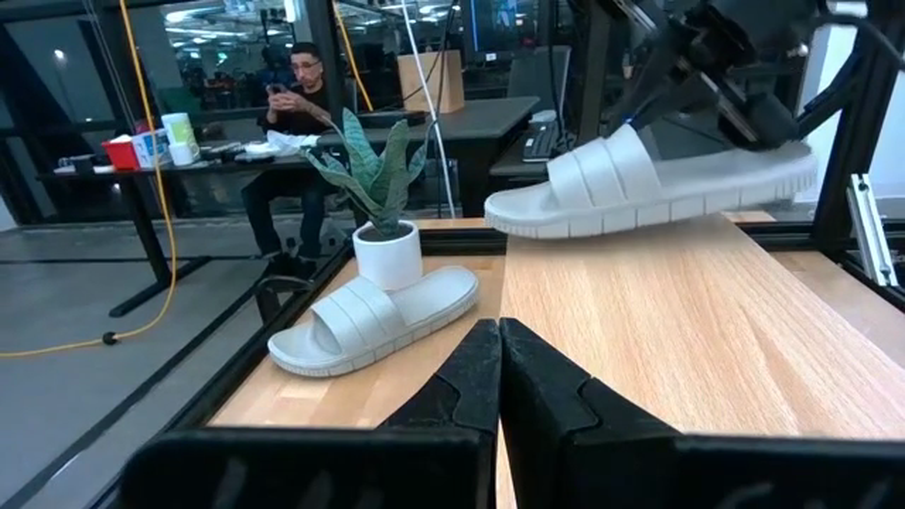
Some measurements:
[request] How far apart are the fingertips and the light grey slide near (614,191)? (in millimeters) No need to be exact. Number only.
[reply] 283
[request] What forward distance along the tool axis separates the fingertips from the strap near (357,311)? (in millimeters) No need to be exact. Number only.
[reply] 355
[request] From the jaws, how far left or right is the strap near (357,311)? (in millimeters) No need to be exact. Number only. Positive means right.
[reply] -121
